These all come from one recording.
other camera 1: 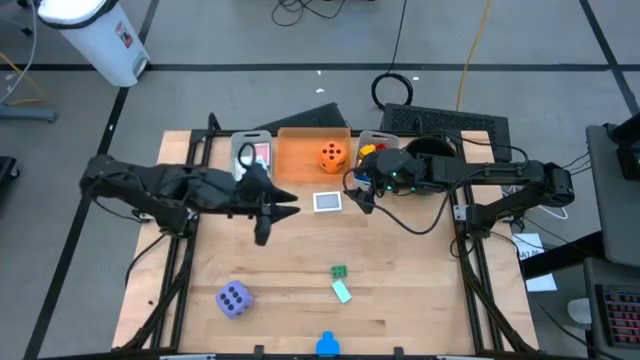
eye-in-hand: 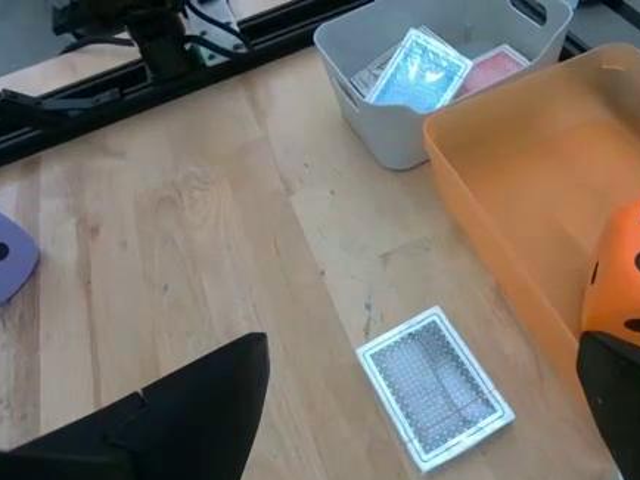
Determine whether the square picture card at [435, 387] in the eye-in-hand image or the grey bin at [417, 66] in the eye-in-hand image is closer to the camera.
For the square picture card at [435, 387] in the eye-in-hand image versus the grey bin at [417, 66] in the eye-in-hand image, closer to the camera is the square picture card.
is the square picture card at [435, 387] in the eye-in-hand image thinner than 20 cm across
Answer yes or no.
yes
